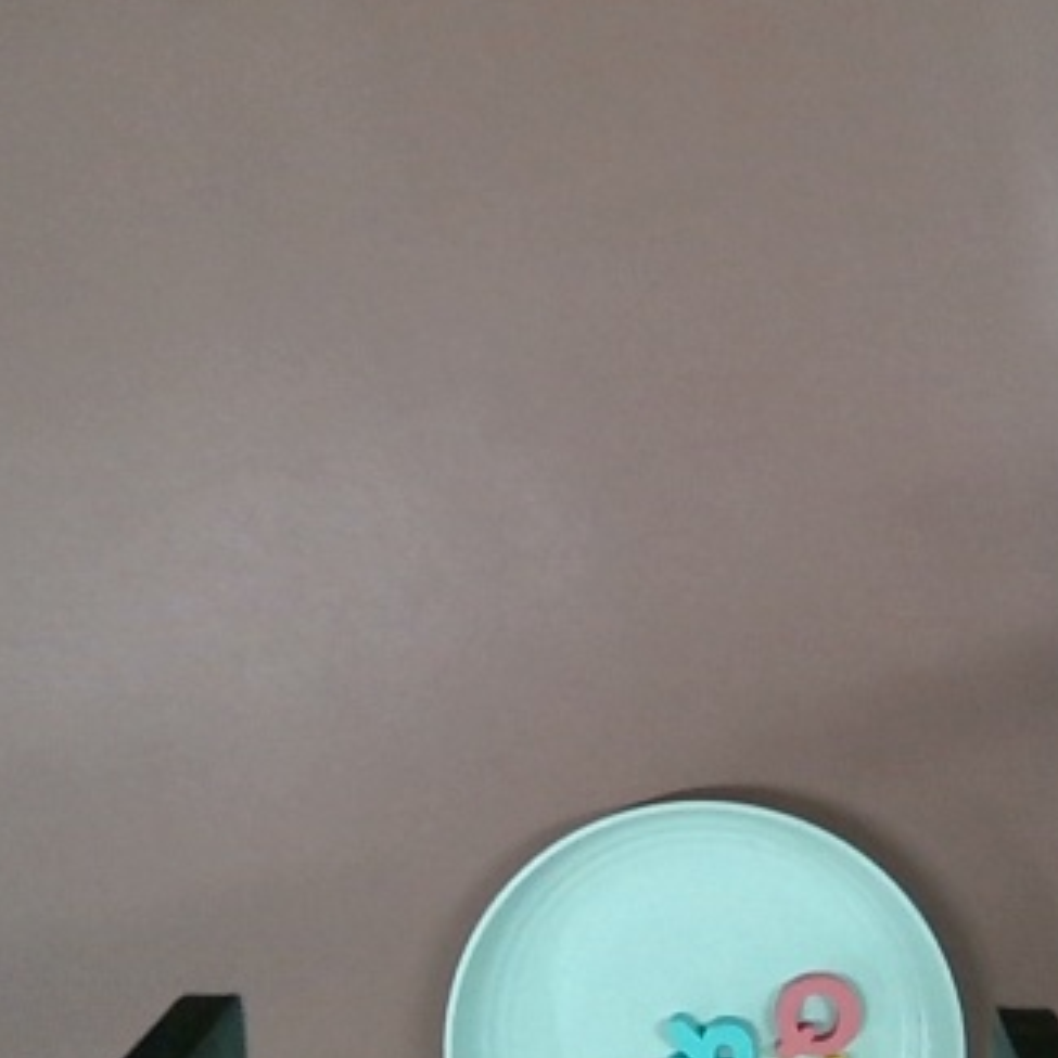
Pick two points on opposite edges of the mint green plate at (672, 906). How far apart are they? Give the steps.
Physical size: about 19.7 cm
Edges: (447, 1053), (961, 1053)
Size in the image = 961 - 447 = 514 px
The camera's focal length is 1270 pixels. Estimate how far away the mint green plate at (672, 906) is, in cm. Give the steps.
Depth = focal length * physical size / size in the image = 1270 * 19.7 / 514 = 48.7 cm
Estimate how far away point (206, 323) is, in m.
0.499
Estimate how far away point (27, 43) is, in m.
0.495
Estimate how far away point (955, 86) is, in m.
0.485
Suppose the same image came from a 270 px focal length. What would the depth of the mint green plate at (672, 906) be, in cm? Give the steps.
Depth = focal length * physical size / size in the image = 270 * 19.7 / 514 = 10.3 cm
